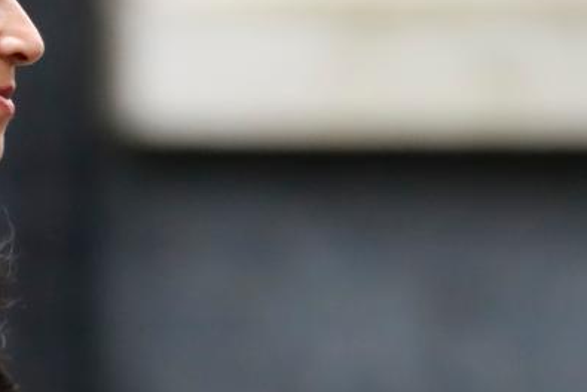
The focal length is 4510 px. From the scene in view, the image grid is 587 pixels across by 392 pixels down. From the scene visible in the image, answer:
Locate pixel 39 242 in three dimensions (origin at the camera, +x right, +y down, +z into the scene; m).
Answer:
(-0.68, 0.13, 12.03)

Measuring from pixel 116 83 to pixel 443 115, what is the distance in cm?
89

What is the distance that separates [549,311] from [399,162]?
0.58 metres

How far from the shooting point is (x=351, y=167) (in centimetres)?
1231

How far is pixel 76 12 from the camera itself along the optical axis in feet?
39.2

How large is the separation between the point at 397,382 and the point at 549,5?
1108 mm

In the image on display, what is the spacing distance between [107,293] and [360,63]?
3.05 feet

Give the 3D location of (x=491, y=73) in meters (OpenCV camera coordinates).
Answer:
(0.53, -0.33, 12.22)

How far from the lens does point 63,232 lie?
475 inches

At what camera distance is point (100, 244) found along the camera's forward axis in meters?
12.2

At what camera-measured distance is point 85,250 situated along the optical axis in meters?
12.1

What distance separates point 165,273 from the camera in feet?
40.3

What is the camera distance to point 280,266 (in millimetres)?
12330

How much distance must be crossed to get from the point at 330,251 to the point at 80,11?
993 mm

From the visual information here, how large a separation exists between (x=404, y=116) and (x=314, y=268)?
0.50m

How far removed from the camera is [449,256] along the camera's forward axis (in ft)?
40.5

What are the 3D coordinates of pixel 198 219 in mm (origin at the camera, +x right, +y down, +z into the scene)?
(-259, 63, 12289)

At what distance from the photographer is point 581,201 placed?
12364mm
